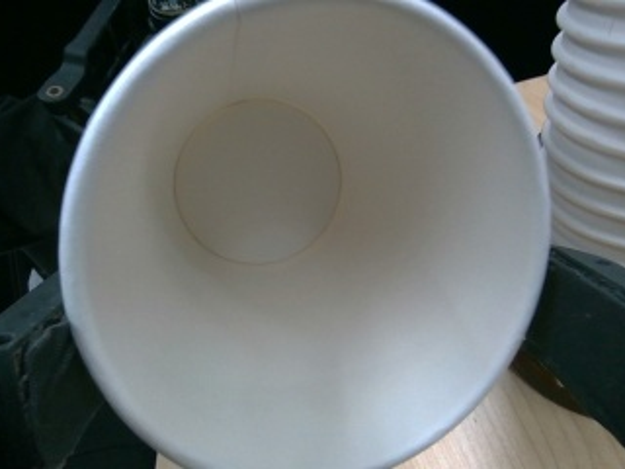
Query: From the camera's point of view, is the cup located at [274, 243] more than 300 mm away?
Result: no
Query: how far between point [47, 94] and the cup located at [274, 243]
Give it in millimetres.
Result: It's about 87 mm.
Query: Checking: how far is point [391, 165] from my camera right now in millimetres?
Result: Its depth is about 113 mm.
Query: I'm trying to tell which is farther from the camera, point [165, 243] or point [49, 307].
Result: Farther: point [165, 243]
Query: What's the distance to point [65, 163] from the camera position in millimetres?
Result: About 323 mm.
